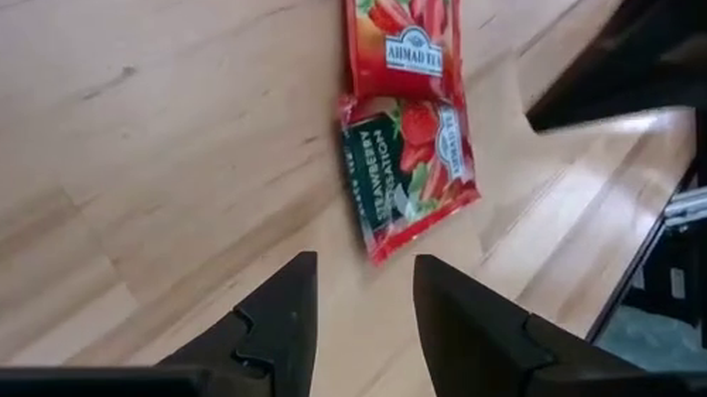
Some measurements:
the surface at x=53, y=219 distance from lens (inches) = 4.3
the surface at x=79, y=291 distance to camera (inches) = 4.5
camera depth of the surface at x=573, y=279 (inches) = 12.7
straight-line distance the surface at x=371, y=255 to the surface at x=110, y=110 (inches) = 4.1
the surface at x=79, y=291 / the surface at x=573, y=279 distance (inches) = 12.1
the surface at x=485, y=146 to the surface at x=53, y=219 straight line (inches) = 7.4
the surface at x=110, y=110 depth value (inches) = 4.5
camera proximity the surface at x=485, y=146 vs the surface at x=371, y=255 = surface at x=371, y=255
